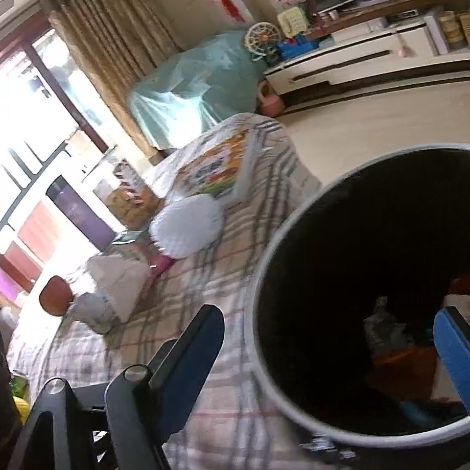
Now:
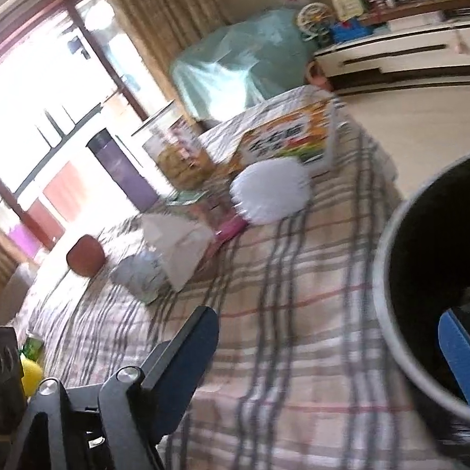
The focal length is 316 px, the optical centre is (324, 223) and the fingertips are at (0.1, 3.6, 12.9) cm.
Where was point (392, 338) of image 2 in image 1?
[253, 355]
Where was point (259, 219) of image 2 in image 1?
[177, 254]
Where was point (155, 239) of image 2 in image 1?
[98, 279]
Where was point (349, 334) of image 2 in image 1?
[233, 351]
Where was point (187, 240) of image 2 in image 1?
[124, 277]
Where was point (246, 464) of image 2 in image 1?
[172, 463]
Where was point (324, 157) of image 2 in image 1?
[234, 189]
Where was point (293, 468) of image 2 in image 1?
[199, 465]
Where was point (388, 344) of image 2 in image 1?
[251, 359]
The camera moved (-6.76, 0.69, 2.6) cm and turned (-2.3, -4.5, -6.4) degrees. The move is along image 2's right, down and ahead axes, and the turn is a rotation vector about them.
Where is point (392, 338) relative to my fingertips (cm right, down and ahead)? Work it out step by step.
In image 1: (253, 355)
Lens distortion: too large to triangulate
Depth: about 14.4 cm
Right of the camera: about 3.3 cm
Down from the camera: about 5.6 cm
From the fingertips = (right, down, depth) - fingertips = (3.3, 5.6, 14.4) - (0.1, 3.6, 12.9) = (3.2, 2.0, 1.5) cm
Between the fingers? no
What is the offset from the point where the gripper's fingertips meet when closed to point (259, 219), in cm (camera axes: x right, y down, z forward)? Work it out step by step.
In image 1: (177, 254)
Lens distortion: too large to triangulate
Depth: about 27.7 cm
Right of the camera = (x - centre x) * depth / focal length = (259 - 324) * 27.7 / 316 = -5.7 cm
Down from the camera = (y - centre y) * depth / focal length = (219 - 223) * 27.7 / 316 = -0.4 cm
From the fingertips = (right, down, depth) - fingertips = (-5.7, -0.4, 27.7) - (0.1, 3.6, 12.9) = (-5.8, -4.0, 14.8) cm
Between the fingers? no
